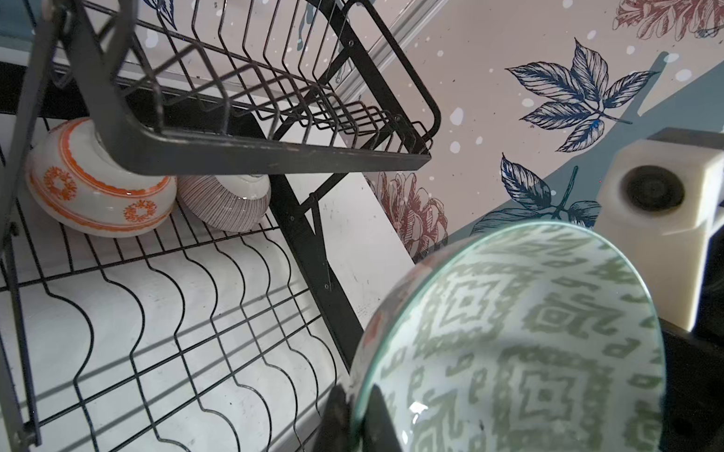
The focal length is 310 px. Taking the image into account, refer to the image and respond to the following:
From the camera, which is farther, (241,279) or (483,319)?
(241,279)

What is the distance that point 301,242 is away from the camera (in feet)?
1.38

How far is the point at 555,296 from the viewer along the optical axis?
124 mm

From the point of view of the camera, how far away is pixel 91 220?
9.98 inches

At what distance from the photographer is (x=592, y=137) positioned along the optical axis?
1.881ft

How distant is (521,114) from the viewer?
2.049 feet

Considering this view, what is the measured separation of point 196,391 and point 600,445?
292 millimetres

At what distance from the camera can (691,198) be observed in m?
0.13

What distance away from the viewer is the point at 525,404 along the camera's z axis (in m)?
0.13

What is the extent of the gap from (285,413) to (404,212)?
544mm

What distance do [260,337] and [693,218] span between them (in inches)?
13.80

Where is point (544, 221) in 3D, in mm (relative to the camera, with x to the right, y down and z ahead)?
(56, -2, 98)

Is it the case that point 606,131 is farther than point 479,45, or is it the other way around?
point 479,45

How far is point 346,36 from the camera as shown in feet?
1.10

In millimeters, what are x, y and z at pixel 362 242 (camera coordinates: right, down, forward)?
(1, 28, 610)

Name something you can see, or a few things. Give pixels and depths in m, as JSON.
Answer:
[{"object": "upturned orange-ringed bowl", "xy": [101, 193], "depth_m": 0.249}]

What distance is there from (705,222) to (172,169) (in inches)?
7.92

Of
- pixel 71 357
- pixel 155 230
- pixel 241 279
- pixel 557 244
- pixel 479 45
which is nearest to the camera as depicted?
pixel 557 244
